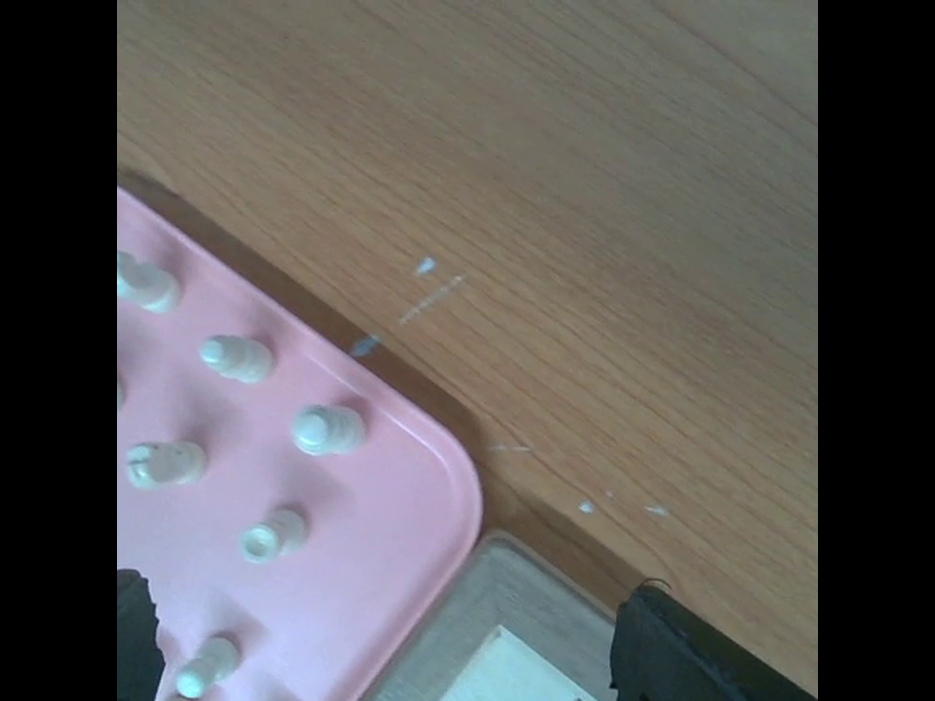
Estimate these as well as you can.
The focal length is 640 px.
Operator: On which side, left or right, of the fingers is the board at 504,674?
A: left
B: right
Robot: B
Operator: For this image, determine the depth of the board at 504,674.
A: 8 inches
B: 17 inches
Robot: A
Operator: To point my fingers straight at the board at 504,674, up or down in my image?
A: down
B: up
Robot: A
